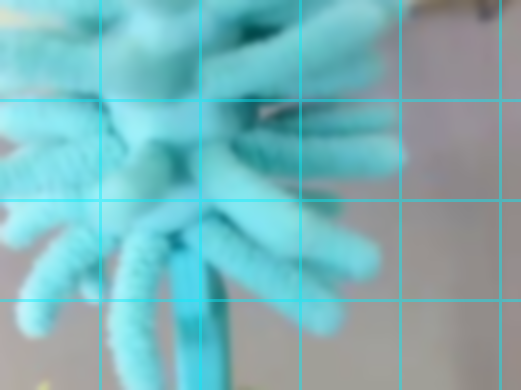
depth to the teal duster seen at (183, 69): 0.097 m
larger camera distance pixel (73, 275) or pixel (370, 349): pixel (370, 349)
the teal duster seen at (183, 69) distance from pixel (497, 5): 0.516 m
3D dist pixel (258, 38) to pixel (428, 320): 0.540 m
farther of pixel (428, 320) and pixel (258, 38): pixel (428, 320)
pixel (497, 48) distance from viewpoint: 0.538 m
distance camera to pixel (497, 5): 0.531 m
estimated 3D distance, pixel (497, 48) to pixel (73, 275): 0.517 m
